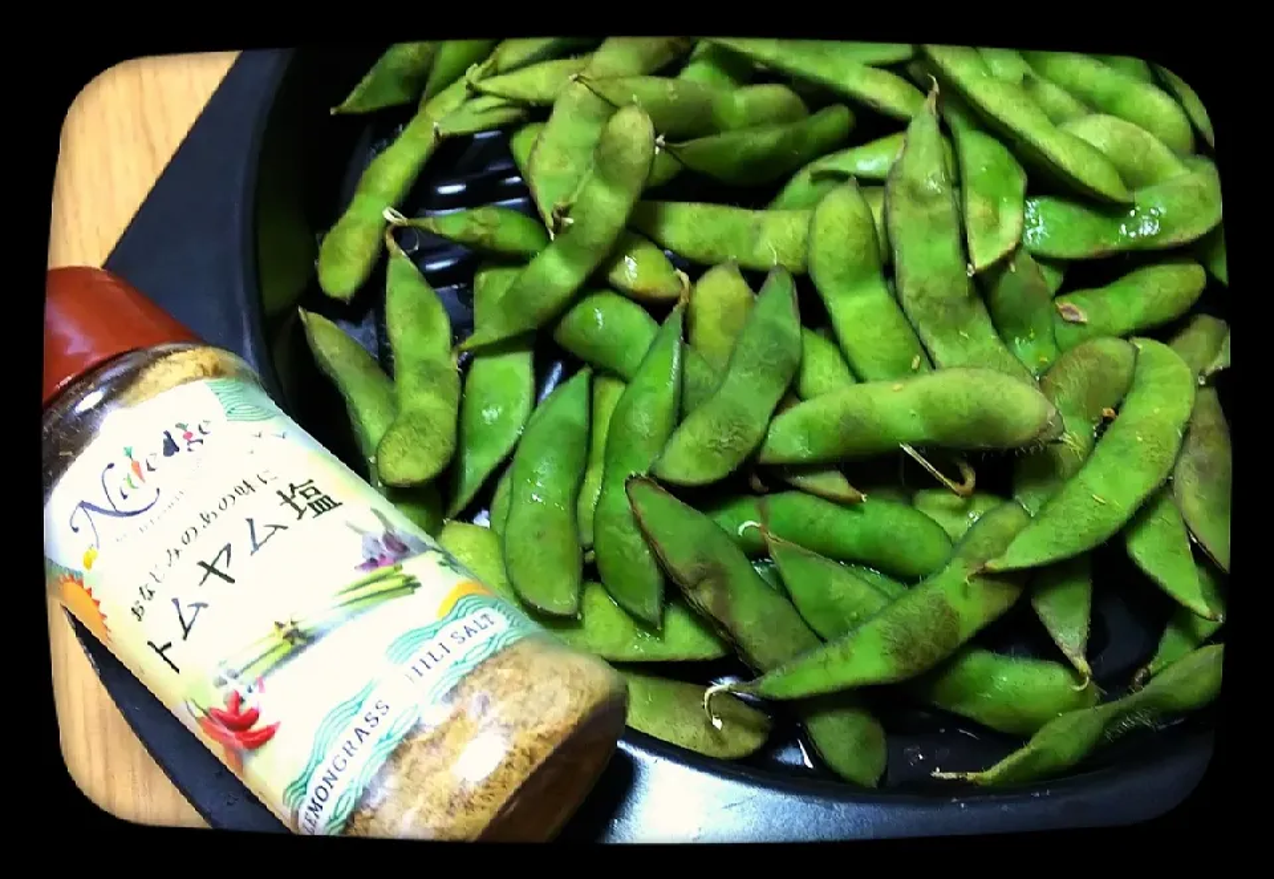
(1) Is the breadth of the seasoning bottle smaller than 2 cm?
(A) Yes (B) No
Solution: (B)
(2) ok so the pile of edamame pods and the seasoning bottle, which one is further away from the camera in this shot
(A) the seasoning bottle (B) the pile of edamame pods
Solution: (B)
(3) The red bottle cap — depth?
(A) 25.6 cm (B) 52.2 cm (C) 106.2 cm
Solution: (A)
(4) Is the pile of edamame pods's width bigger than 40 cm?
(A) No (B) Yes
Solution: (A)
